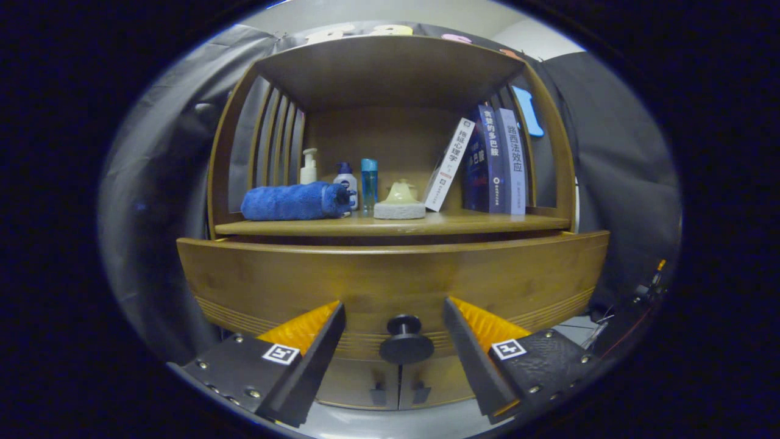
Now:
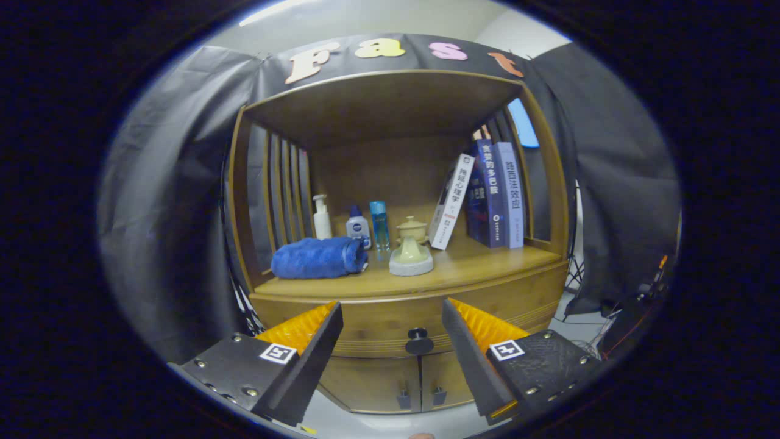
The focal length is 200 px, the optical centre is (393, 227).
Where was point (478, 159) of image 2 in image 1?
[479, 123]
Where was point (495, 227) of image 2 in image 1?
[495, 191]
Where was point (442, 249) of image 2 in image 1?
[435, 210]
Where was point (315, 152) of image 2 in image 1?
[313, 113]
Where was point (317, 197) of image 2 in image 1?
[307, 151]
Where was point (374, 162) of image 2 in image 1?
[371, 127]
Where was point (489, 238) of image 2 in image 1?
[488, 203]
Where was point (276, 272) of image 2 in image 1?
[245, 213]
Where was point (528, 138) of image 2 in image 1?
[533, 127]
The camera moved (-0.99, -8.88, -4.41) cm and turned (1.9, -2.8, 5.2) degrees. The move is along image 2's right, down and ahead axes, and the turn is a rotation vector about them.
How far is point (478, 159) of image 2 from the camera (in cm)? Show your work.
Same point in image 1: (479, 123)
Lens distortion: too large to triangulate
Depth ≈ 38.3 cm
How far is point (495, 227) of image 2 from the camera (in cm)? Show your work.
Same point in image 1: (495, 191)
Lens distortion: too large to triangulate
Depth ≈ 38.5 cm
